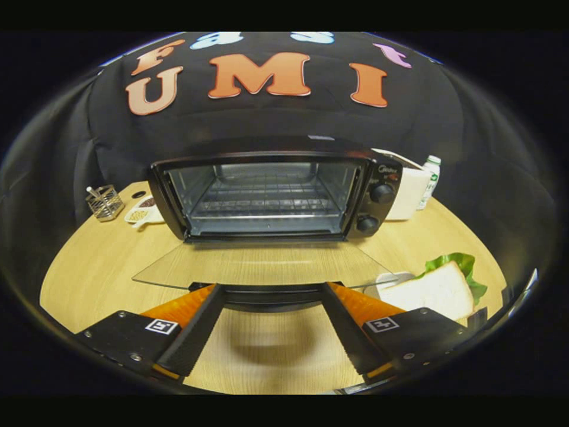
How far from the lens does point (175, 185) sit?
0.259 metres

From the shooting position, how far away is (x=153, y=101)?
469 mm

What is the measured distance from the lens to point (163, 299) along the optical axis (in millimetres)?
233

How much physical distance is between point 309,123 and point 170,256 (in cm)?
59.3

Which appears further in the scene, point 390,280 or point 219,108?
point 219,108

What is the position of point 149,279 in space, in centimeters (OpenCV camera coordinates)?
(-23.9, 13.1, 26.3)

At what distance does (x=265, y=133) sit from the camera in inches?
23.68

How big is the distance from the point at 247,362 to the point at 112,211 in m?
0.587

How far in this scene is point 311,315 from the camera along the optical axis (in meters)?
0.230

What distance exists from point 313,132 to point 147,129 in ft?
2.082

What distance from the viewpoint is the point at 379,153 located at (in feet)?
0.854

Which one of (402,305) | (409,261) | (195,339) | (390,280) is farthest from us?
(409,261)

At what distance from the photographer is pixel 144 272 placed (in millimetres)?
274

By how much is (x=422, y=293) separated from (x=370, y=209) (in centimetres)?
16.5

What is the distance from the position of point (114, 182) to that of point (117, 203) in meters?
0.437

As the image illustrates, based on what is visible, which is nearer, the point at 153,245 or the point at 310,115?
the point at 153,245

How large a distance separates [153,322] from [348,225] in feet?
0.991

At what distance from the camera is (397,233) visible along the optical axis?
14.73 inches

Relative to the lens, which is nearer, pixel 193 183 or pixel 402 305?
pixel 402 305

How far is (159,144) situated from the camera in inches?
23.71

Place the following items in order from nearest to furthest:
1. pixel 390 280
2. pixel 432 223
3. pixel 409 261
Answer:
pixel 390 280 < pixel 409 261 < pixel 432 223

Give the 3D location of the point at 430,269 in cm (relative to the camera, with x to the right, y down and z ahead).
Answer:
(18.7, 7.8, 18.4)

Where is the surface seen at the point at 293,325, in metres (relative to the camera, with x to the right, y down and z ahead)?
(0.014, 0.170, 0.218)
